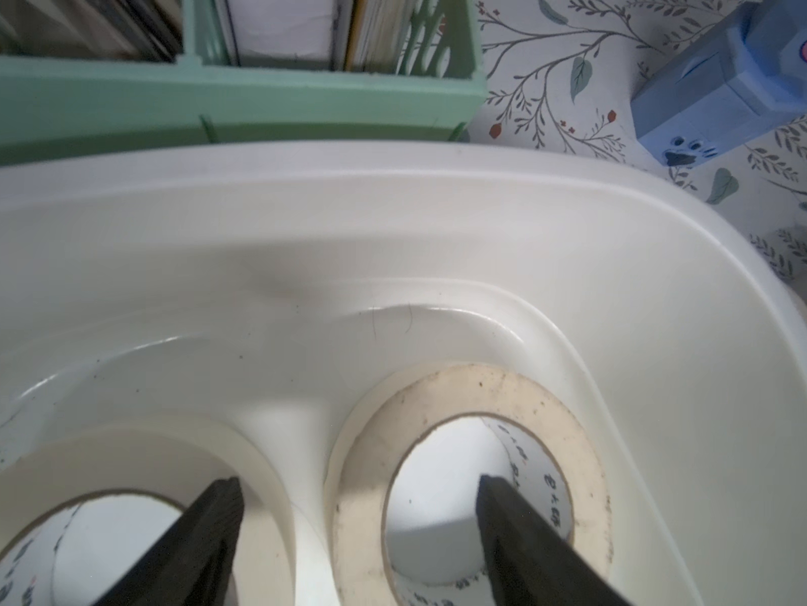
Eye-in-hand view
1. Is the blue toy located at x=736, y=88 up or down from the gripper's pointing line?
up
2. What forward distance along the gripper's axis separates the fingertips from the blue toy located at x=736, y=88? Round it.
14 cm
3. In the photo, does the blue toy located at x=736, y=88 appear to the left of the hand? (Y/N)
N
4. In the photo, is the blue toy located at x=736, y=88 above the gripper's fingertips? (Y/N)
Y
